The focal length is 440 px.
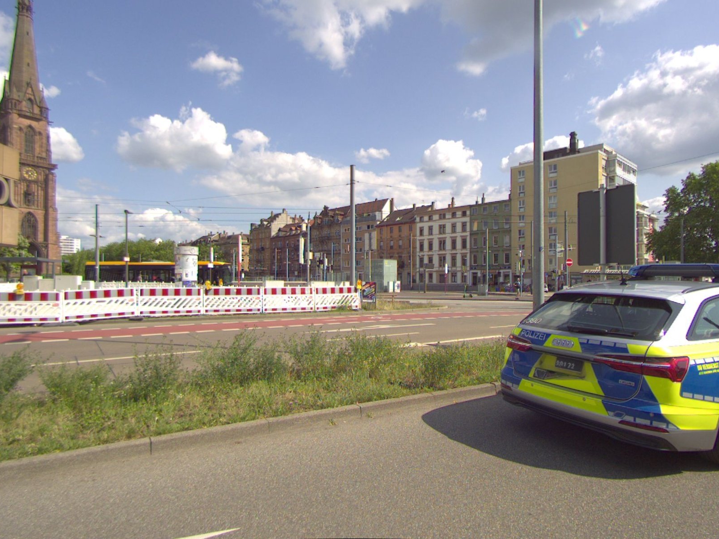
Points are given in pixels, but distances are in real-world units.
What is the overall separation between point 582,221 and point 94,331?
12209 millimetres

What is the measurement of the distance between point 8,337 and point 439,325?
11080mm

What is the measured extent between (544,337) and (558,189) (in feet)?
273

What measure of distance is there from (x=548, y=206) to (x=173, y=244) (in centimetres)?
7346

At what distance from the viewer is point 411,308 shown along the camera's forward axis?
19.6m

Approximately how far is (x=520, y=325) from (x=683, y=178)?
88.9m

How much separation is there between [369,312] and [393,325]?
3.89 metres

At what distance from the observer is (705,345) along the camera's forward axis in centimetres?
346

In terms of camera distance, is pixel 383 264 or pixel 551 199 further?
pixel 551 199

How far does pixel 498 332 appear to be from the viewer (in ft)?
13.6

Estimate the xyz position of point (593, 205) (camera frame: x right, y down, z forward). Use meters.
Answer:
(5.05, -1.32, 9.58)

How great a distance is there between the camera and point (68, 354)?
8.29 metres

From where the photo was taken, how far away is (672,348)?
132 inches

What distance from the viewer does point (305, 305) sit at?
17.8m

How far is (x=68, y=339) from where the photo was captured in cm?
1005

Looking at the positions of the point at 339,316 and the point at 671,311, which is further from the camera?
the point at 339,316

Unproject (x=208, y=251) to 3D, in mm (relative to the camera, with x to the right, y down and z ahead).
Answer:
(-12021, -1388, 35129)

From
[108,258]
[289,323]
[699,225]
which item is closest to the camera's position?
[289,323]

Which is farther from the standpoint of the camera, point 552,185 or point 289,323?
point 552,185

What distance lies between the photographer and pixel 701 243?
73527mm

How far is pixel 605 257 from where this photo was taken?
30.9ft

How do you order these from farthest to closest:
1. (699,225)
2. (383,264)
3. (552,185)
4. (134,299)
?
(552,185), (699,225), (383,264), (134,299)

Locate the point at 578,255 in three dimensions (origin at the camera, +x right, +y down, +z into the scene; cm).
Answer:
(489, -30, 991)
